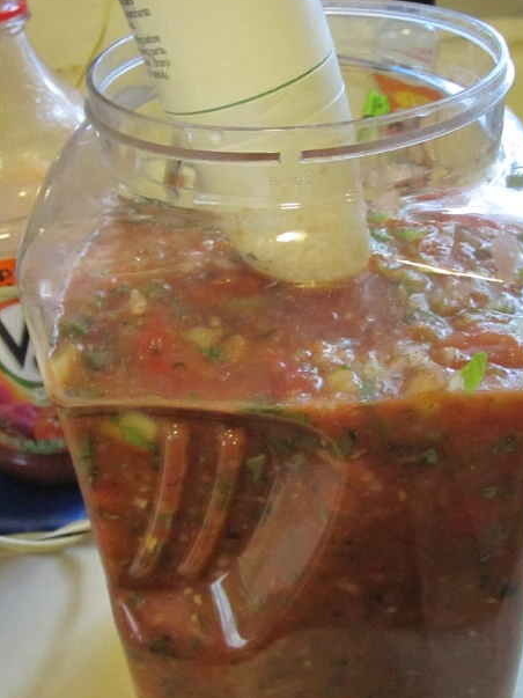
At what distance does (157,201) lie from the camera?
1.33ft

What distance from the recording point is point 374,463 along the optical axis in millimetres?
350

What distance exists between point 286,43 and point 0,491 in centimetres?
45

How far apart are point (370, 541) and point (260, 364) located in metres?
0.10

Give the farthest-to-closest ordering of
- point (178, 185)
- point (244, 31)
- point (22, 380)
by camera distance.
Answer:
point (22, 380) → point (178, 185) → point (244, 31)

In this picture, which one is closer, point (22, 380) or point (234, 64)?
point (234, 64)

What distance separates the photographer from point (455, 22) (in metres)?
0.49

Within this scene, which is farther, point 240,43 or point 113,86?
point 113,86

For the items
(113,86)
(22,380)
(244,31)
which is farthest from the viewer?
(22,380)

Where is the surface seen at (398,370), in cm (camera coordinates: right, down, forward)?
(6, 1, 34)

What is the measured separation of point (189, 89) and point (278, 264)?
0.09 metres

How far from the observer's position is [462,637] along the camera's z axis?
418mm

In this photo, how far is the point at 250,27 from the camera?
1.08 ft

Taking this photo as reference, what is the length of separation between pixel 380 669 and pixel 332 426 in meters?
0.16

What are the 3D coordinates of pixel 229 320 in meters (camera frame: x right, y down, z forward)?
(-0.01, -0.01, 0.36)

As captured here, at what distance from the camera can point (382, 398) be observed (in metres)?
0.33

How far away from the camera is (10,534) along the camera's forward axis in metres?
0.62

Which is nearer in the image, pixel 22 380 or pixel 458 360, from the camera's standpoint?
pixel 458 360

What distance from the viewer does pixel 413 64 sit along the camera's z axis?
1.74 ft

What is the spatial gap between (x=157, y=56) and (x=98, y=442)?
0.18m

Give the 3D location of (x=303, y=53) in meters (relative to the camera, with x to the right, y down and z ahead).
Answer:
(0.02, -0.13, 0.34)

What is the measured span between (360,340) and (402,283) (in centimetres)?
4

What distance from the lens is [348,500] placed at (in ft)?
1.18
